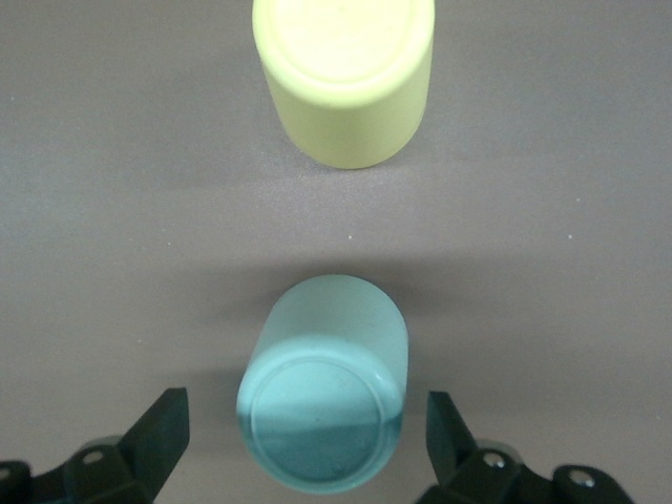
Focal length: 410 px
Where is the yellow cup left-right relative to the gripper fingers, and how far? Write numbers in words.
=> Right by thirteen millimetres.
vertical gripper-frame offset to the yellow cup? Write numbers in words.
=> Up by one hundred twenty-one millimetres.
